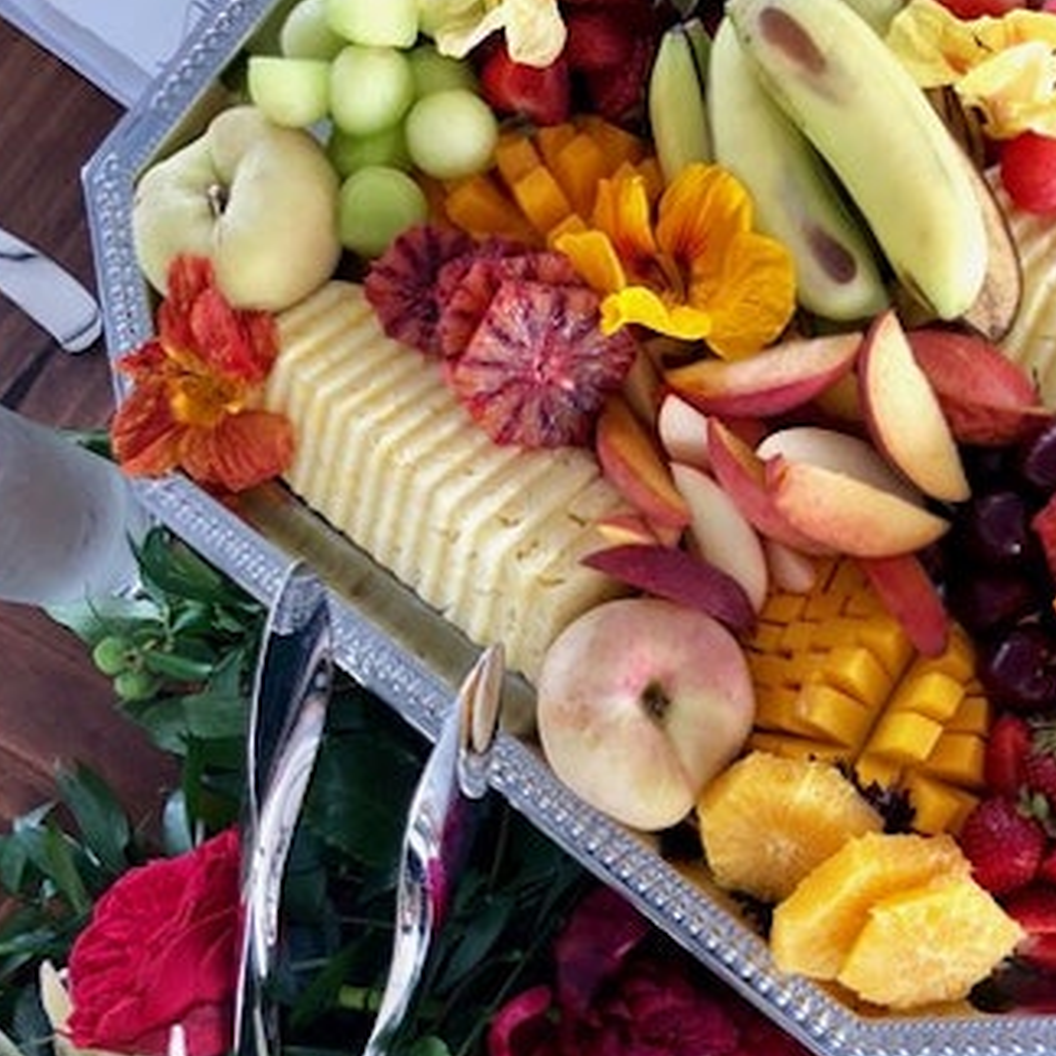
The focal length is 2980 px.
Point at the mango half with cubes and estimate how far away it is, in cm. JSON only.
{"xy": [868, 695], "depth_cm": 95.9}
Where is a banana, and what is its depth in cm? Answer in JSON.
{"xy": [871, 138], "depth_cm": 95.7}
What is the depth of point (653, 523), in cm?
98.4
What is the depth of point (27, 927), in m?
1.08
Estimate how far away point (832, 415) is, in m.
1.00
